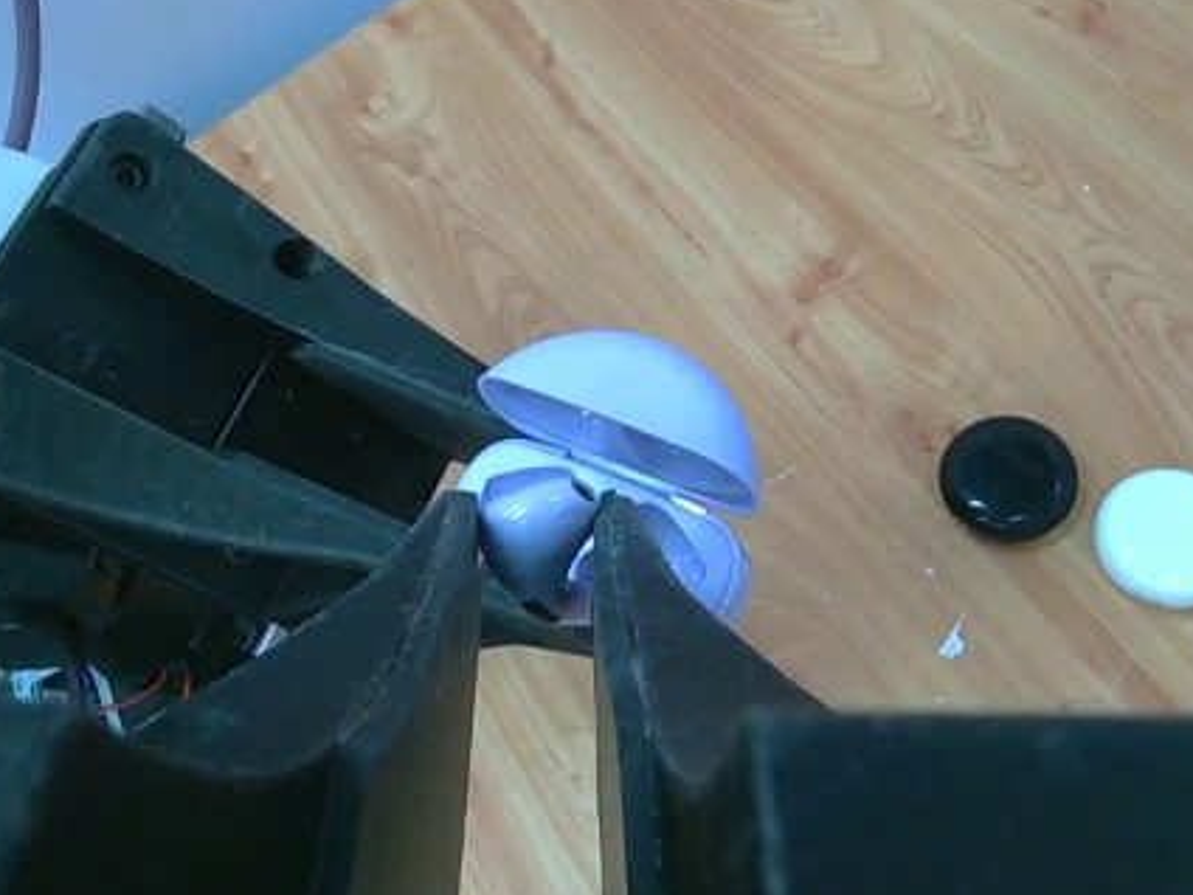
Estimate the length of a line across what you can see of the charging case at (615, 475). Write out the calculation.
Actual span ~ 4.4 cm
Edges: (465, 475), (758, 475)
Span in the image = 758 - 465 = 293 px
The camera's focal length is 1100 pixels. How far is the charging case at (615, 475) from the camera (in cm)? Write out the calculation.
Distance from the camera = focal length * actual span / span in the image = 1100 * 4.4 / 293 = 16.5 cm
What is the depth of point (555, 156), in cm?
56.3
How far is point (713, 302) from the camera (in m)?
0.496
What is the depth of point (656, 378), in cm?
15.9
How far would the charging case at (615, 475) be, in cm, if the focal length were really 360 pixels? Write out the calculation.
Distance from the camera = focal length * actual span / span in the image = 360 * 4.4 / 293 = 5.4 cm
